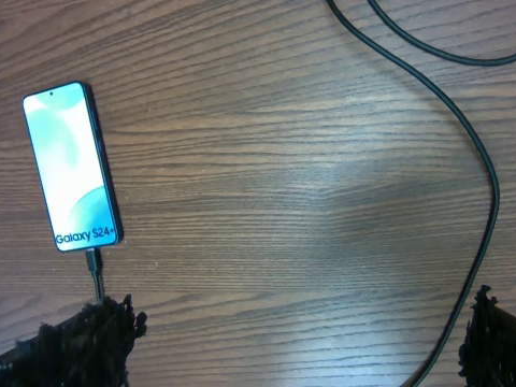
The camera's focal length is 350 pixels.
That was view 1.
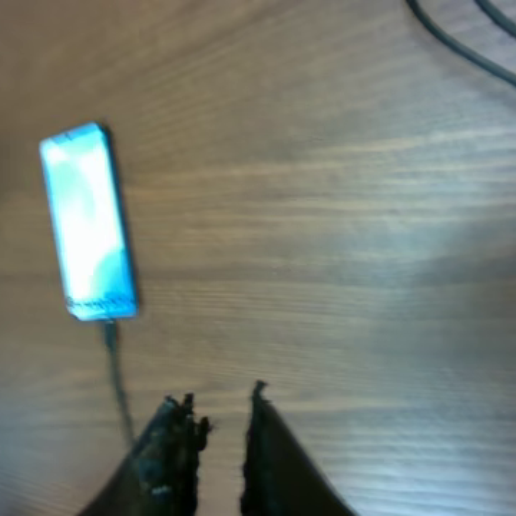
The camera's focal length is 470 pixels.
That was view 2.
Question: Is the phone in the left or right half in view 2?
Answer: left

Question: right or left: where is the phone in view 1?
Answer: left

